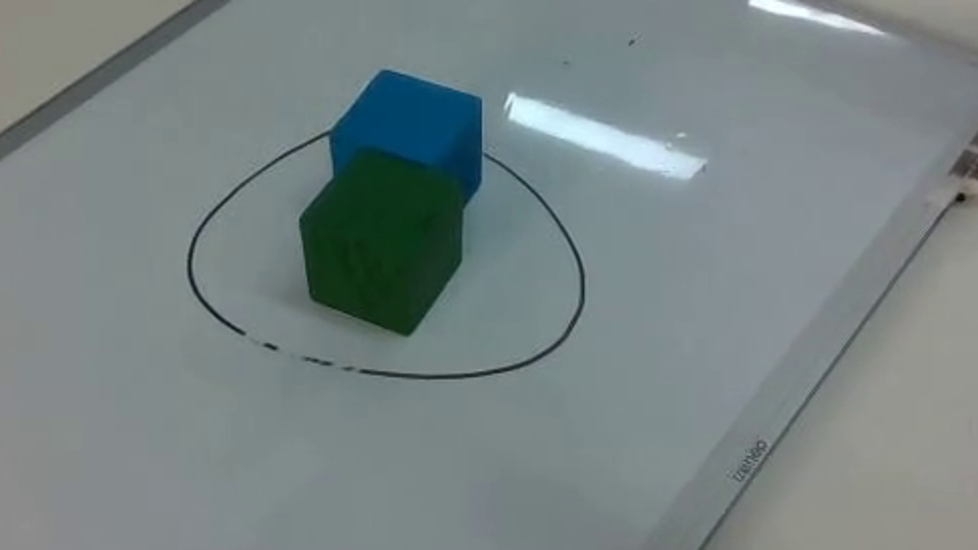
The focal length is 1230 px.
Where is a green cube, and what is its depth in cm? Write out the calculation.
Pixel: (384, 225)
Edge pixels: (352, 314), (409, 163)
Span in pixels = √((409 - 352)² + (314 - 163)²) = 161 px
True span ≈ 6.6 cm
Distance from the camera = focal length × true span / span in pixels = 1230 × 6.6 / 161 = 50.4 cm
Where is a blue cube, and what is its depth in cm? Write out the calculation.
Pixel: (410, 119)
Edge pixels: (342, 118), (480, 145)
Span in pixels = √((480 - 342)² + (145 - 118)²) = 141 px
True span ≈ 6.2 cm
Distance from the camera = focal length × true span / span in pixels = 1230 × 6.2 / 141 = 54.1 cm
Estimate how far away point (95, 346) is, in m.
0.516
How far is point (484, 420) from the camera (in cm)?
48.0
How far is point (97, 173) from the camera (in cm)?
58.9
